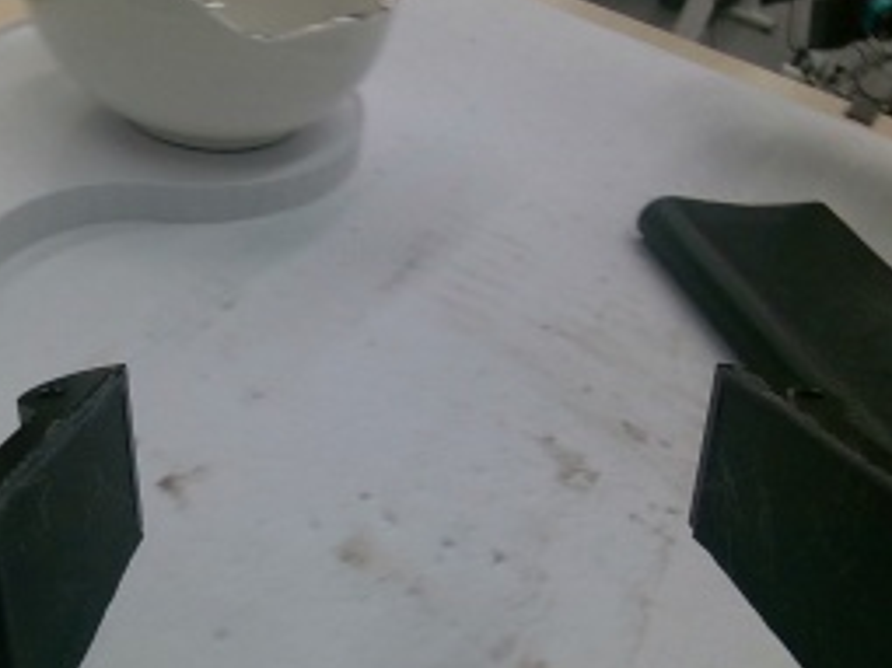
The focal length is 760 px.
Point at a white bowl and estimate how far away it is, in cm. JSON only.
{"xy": [222, 61], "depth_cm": 24.4}
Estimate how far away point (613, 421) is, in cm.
24.6
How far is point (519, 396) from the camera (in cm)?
24.7
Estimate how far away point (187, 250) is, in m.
0.27
